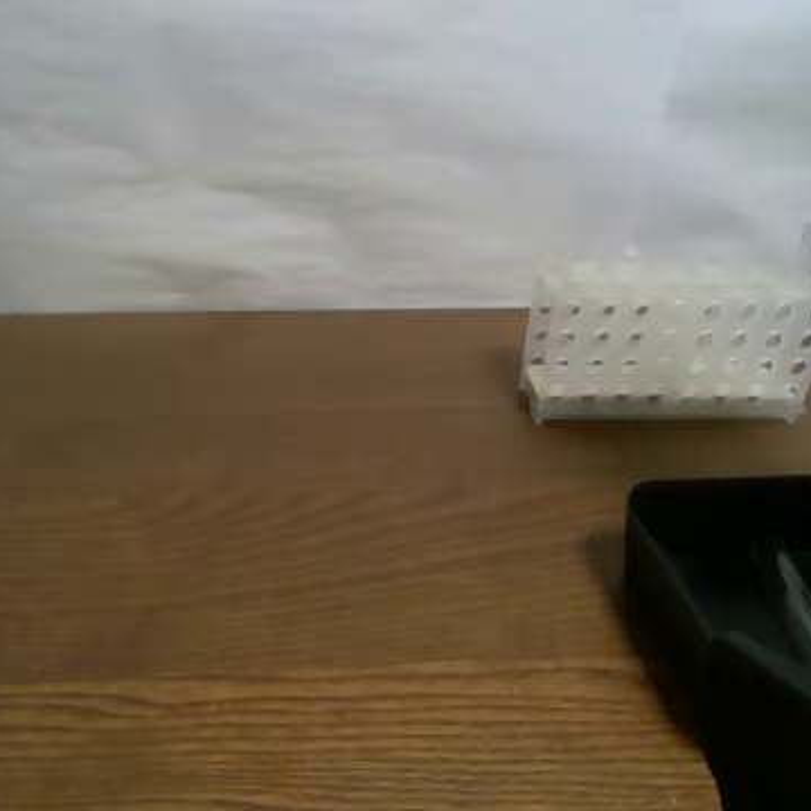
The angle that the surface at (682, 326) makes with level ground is 89°.
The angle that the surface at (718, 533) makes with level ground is 83°.
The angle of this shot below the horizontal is 31°.
